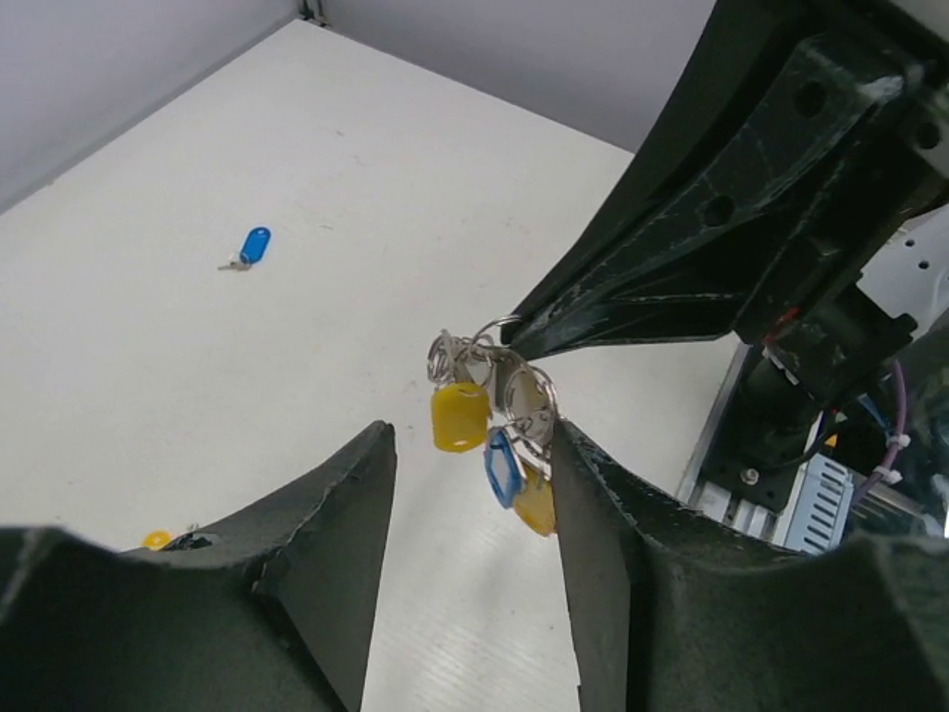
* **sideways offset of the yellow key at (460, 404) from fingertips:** 0.6 cm to the left
